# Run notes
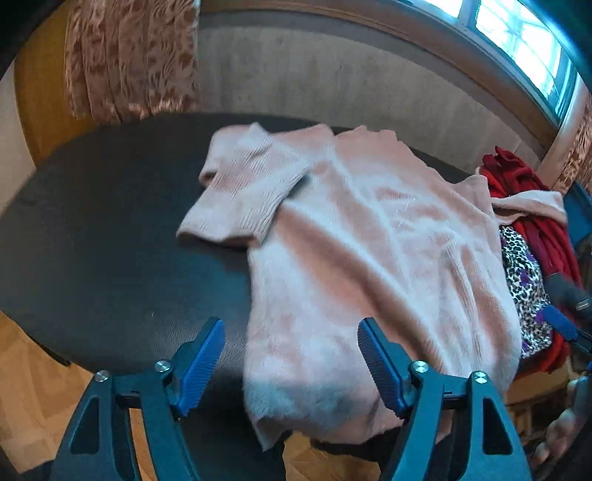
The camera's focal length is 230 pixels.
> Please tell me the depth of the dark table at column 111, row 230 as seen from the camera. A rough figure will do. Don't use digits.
twenty-three centimetres
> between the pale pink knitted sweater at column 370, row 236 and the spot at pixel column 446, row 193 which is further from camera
the spot at pixel column 446, row 193
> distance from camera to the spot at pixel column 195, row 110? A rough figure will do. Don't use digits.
forty-three centimetres
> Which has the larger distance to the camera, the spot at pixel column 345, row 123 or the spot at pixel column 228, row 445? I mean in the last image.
the spot at pixel column 345, row 123
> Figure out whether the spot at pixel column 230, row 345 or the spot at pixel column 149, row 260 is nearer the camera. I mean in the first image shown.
the spot at pixel column 230, row 345
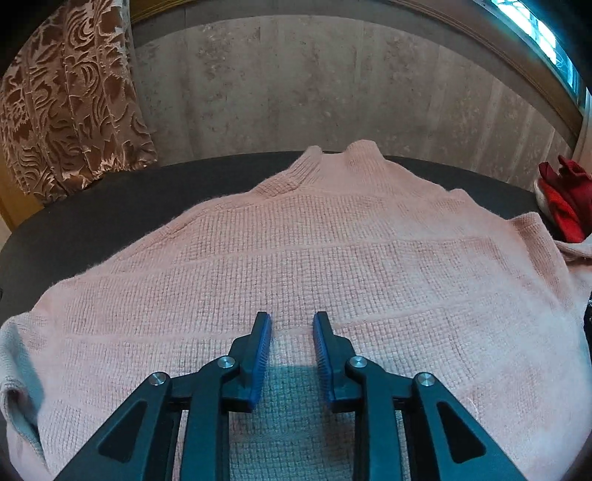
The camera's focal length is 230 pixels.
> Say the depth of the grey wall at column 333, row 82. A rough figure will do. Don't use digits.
thirty centimetres
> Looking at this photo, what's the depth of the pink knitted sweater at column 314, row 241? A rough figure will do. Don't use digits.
seventeen centimetres
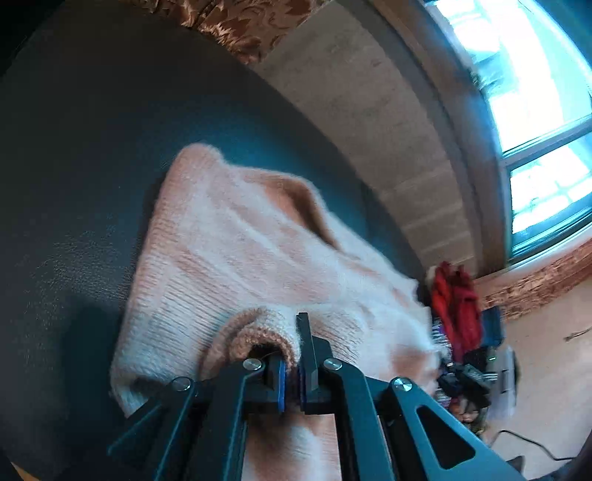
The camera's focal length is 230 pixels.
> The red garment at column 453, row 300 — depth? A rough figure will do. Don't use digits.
fifty-eight centimetres
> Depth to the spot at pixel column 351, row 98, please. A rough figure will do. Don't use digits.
forty-six centimetres
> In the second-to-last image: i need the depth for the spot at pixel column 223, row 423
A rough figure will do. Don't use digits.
five centimetres
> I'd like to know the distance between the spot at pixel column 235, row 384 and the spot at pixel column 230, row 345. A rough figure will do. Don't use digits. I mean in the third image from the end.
four centimetres
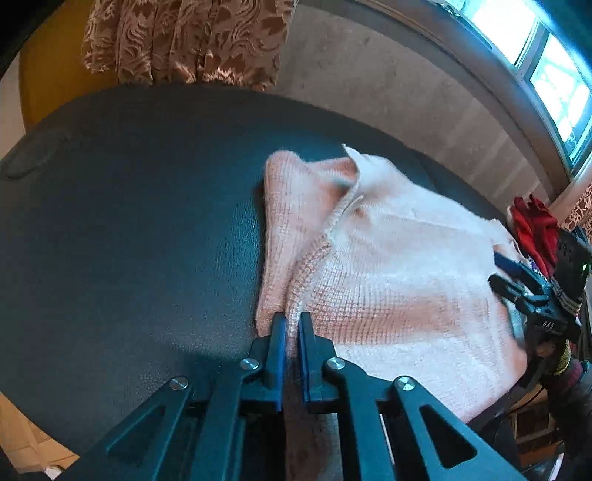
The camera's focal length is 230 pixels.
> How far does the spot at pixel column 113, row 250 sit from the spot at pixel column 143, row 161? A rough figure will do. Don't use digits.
eleven centimetres
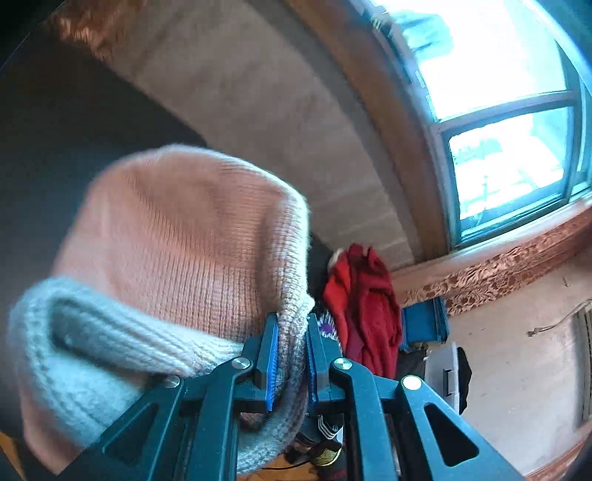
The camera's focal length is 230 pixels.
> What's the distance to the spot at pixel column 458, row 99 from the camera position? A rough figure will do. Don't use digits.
forty-three centimetres
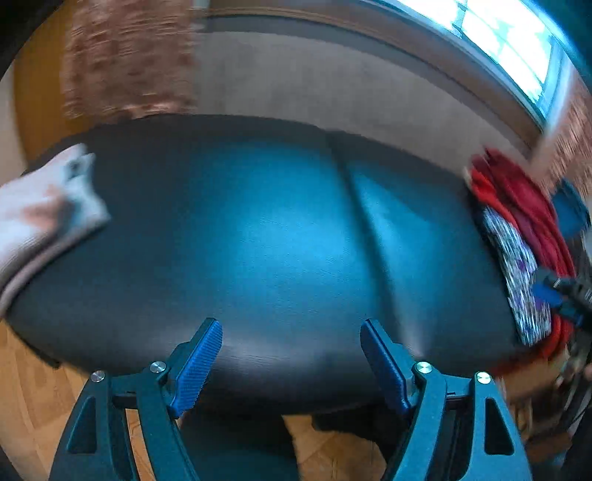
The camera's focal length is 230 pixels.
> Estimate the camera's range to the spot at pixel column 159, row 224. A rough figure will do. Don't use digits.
twenty-two centimetres
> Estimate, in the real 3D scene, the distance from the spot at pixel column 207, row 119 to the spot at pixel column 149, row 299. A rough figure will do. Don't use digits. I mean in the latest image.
forty-four centimetres
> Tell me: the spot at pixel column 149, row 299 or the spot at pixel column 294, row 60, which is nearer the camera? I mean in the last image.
the spot at pixel column 149, row 299
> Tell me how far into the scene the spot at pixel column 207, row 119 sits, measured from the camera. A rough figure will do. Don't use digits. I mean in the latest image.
forty-three centimetres
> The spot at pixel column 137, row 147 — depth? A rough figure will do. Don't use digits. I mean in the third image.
thirteen centimetres
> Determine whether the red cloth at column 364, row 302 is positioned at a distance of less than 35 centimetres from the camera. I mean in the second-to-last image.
no
